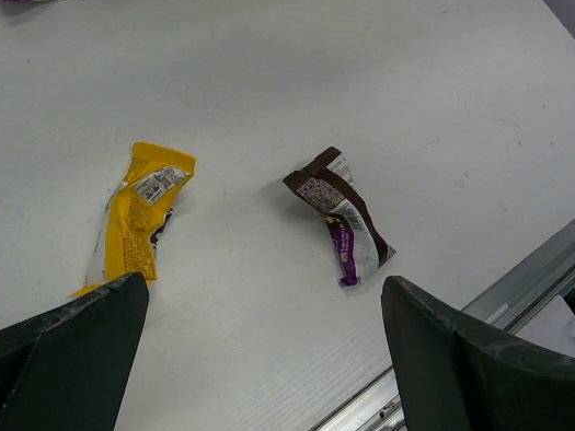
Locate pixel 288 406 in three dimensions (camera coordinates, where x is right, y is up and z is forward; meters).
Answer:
(0.001, -0.148, 0.326)

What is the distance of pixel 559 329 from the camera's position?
1.406ft

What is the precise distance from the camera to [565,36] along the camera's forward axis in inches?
24.80

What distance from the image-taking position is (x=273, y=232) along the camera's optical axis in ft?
1.238

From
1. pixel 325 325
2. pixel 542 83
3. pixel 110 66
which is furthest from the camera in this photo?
pixel 542 83

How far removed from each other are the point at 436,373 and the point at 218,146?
1.074ft

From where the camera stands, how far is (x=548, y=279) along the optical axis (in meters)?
0.453

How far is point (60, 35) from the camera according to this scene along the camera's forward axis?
386 mm

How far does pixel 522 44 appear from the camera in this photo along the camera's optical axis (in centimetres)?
59.1

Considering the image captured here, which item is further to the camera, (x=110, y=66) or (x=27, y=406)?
(x=110, y=66)

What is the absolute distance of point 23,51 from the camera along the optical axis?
37.0 centimetres

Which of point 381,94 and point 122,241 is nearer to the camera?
point 122,241

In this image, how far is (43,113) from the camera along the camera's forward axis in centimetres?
35.5

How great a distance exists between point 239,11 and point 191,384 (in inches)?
14.67

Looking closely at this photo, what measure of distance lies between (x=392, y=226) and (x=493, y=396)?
35.4cm

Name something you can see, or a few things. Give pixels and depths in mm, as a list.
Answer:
- twisted brown-white bar wrapper (338, 232): 384 mm
- loose yellow candy packet (138, 226): 316 mm

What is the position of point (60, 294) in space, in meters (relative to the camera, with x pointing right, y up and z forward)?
(-0.166, -0.058, 0.308)

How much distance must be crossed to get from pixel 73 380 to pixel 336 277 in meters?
0.299
